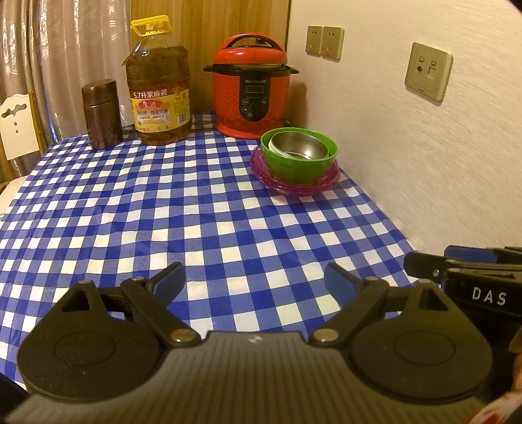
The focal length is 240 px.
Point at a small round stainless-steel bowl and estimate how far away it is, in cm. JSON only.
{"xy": [298, 144], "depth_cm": 50.1}
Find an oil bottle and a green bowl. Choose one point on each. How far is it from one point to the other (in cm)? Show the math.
Oil bottle: at (156, 65), depth ≈ 48.7 cm
Green bowl: at (298, 171), depth ≈ 41.7 cm
Difference across the image ≈ 42.3 cm
Depth difference = 48.7 − 41.7 = 7.0 cm
Total distance = √(difference across the image² + depth difference²) = √(42.3² + 7.0²) = 42.9 cm
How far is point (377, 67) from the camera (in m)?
0.384
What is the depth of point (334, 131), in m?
0.580
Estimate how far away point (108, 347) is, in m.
0.048
